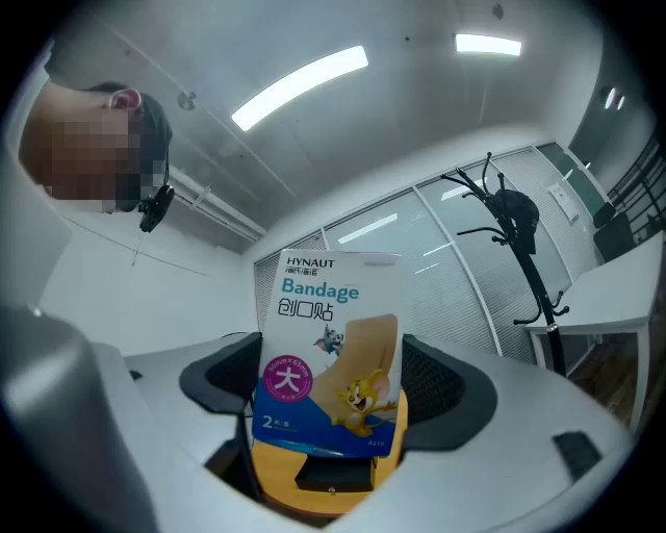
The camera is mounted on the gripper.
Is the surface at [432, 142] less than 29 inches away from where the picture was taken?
no
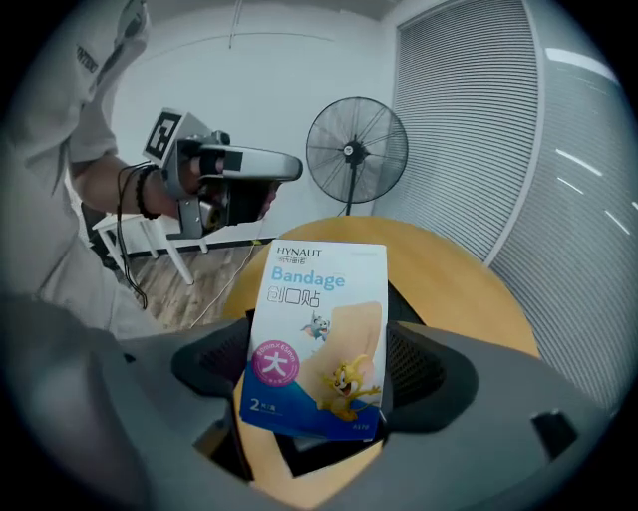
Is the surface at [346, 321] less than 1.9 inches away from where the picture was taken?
no
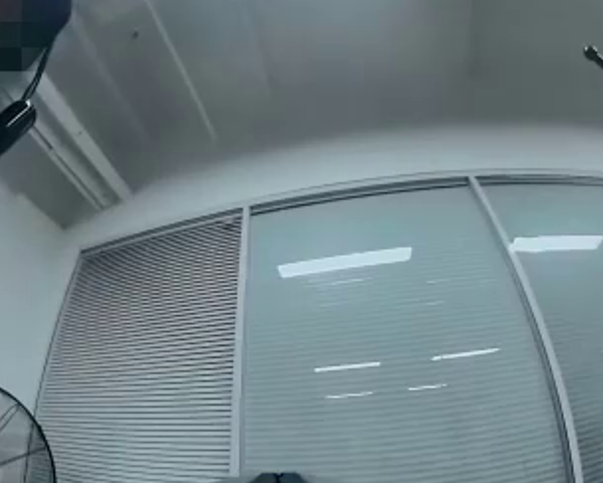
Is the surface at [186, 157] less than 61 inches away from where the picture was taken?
no
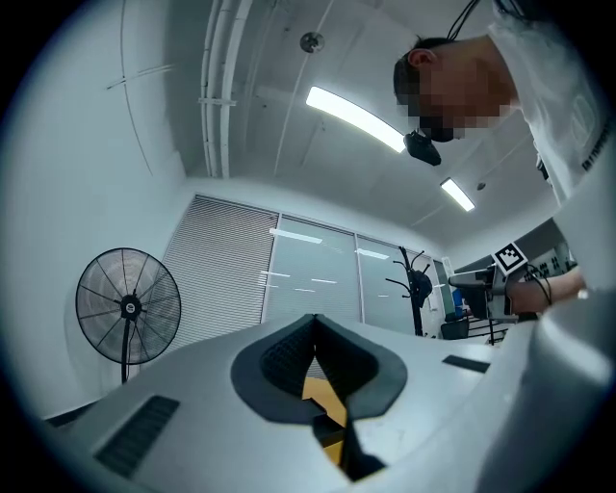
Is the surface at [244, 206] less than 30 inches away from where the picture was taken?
no
